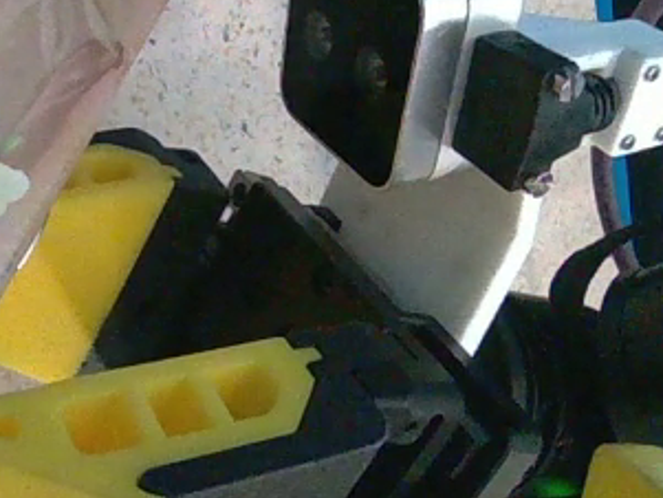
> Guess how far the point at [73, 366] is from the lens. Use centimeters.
18.8 cm from the camera.
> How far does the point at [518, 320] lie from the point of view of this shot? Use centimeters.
Close to 19.8 cm.
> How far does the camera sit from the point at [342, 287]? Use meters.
That's 0.162 m.
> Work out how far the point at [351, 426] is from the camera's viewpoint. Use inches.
Its depth is about 5.0 in.
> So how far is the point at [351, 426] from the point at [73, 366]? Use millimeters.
I'd say 86 mm.
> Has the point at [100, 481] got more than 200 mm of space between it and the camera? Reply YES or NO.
NO
